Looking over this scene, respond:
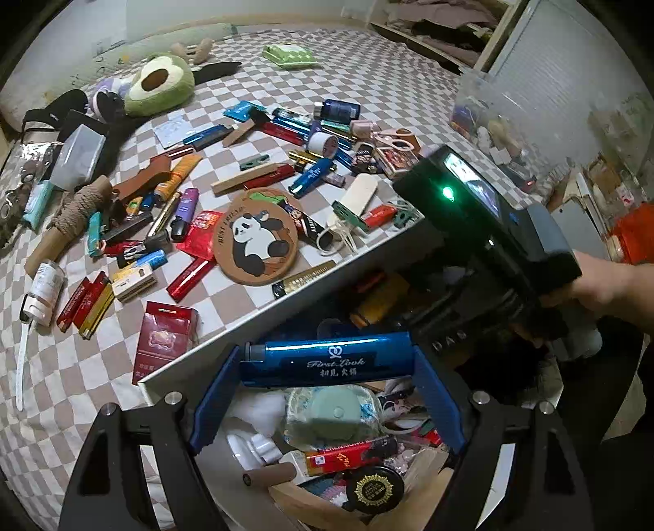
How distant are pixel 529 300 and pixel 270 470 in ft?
0.695

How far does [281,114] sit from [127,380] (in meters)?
0.487

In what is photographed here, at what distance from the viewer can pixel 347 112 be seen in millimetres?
410

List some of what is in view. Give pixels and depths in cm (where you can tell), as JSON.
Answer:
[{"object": "blue lighter", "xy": [327, 359], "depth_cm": 10.5}, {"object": "white box", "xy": [254, 322], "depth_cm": 14.2}, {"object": "checkered cloth", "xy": [368, 61]}, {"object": "red cigarette pack", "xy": [163, 339], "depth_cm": 20.0}, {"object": "round panda coaster", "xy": [255, 238], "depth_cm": 26.8}]

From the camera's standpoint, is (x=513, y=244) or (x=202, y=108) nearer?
(x=513, y=244)

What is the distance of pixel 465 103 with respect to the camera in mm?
489

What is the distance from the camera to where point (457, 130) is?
1.860 ft

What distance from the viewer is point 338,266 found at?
156mm

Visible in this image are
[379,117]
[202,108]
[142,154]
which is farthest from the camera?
[379,117]

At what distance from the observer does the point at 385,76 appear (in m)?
0.631

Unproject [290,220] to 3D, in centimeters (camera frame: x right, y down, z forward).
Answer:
(-3.8, -6.8, 27.9)

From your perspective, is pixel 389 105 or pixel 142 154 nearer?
pixel 142 154

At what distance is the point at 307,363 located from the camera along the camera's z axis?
4.12 inches

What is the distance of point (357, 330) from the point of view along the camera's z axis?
0.765 ft

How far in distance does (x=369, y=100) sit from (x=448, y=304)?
23.84 inches

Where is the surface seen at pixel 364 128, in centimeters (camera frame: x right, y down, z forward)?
(7.4, -28.1, 40.1)

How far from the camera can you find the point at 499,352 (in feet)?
0.682

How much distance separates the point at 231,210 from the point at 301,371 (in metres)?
0.221
